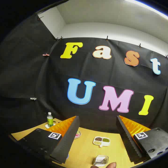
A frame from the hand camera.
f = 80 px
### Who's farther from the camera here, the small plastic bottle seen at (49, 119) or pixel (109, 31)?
Pixel (109, 31)

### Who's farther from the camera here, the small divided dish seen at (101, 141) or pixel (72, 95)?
Pixel (72, 95)

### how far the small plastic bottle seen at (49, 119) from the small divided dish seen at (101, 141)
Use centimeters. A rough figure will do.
55 centimeters

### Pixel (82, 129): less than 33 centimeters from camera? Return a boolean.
False

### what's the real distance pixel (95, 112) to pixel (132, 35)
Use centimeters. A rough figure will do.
136 centimeters

